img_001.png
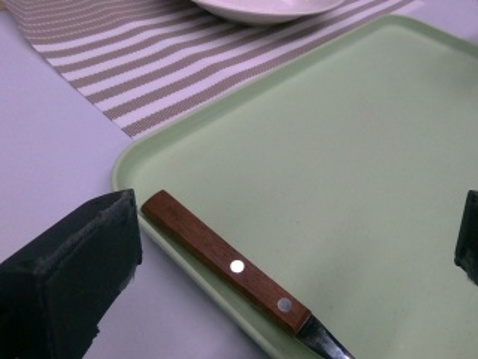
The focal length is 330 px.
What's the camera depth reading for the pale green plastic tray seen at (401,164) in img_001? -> Roughly 21.7 centimetres.
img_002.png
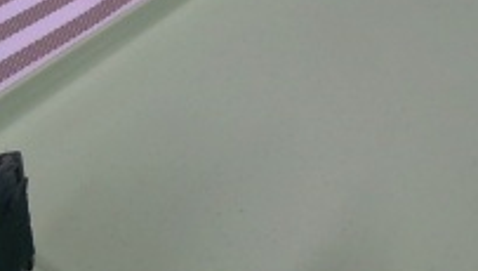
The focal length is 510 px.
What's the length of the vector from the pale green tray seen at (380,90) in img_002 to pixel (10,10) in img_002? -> Roughly 18.3 centimetres.
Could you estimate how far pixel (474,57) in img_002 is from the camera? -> Roughly 25.5 centimetres.
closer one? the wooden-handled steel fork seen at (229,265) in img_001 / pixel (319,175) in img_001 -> The wooden-handled steel fork seen at (229,265) in img_001.
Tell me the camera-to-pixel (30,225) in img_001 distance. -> Roughly 17.7 centimetres.
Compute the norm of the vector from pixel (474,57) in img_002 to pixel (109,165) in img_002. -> Roughly 18.5 centimetres.
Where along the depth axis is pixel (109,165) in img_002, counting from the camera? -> Roughly 19.3 centimetres.
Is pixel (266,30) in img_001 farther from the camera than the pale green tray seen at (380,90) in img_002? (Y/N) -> Y.
